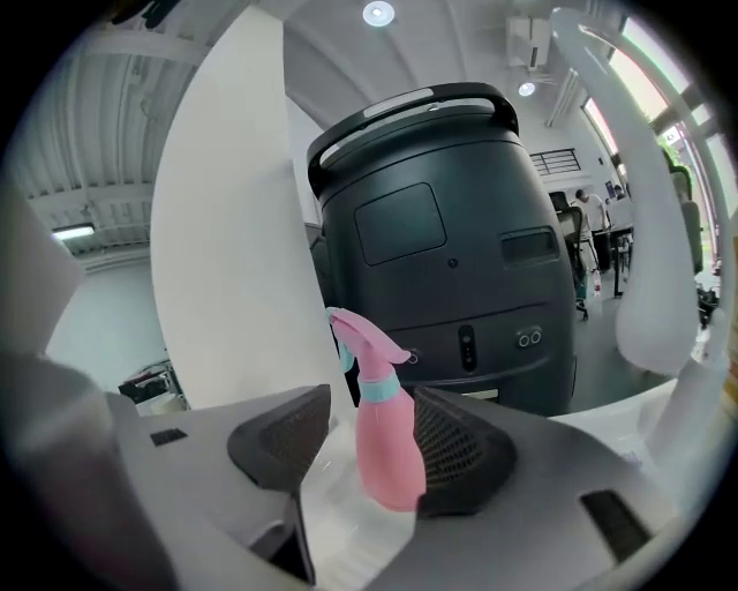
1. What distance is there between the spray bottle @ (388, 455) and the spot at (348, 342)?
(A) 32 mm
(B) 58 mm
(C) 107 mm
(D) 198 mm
(C)
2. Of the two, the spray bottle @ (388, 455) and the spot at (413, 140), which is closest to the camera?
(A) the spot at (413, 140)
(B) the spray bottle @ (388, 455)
(B)
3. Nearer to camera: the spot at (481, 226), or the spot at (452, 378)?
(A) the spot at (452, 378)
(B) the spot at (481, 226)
(B)
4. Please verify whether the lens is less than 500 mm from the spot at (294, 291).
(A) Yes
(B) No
(A)
